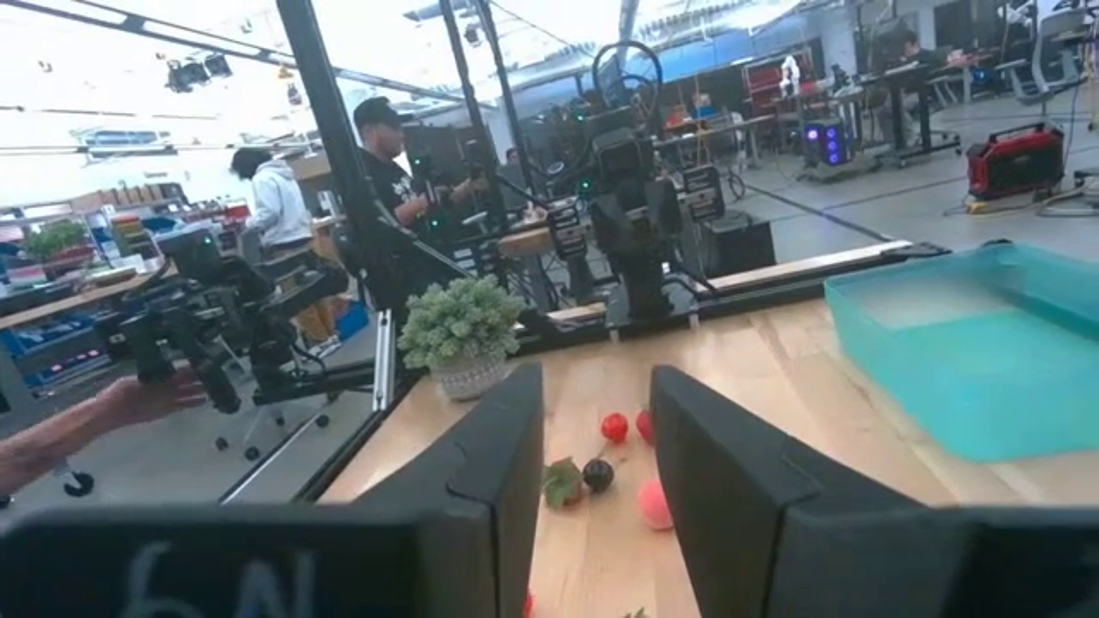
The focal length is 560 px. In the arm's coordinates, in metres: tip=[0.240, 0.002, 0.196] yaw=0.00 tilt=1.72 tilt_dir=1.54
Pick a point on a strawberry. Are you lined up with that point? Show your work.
Strawberry: at (615, 426)
Spot straight below the gripper: below the picture
Error right in the picture ≈ 0.008 m
Error up in the picture ≈ 0.368 m
Picture right, in the arm's axes = (cos(yaw), sin(yaw)) = (cos(0.00), sin(0.00)) = (1.000, 0.000)
Picture up, in the arm's axes = (-sin(yaw), cos(yaw)) = (0.000, 1.000)
Move = error right · picture right + error up · picture up = 0.008 · (1.000, 0.000) + 0.368 · (0.000, 1.000) = (0.008, 0.368) m
Target = tip + move = (0.240, 0.002) + (0.008, 0.368) = (0.248, 0.370) m
Length of the move = √(0.008² + 0.368²) = 0.368 m
Lined up (within 0.02 m)? 0.368 ≥ 0.02, so no
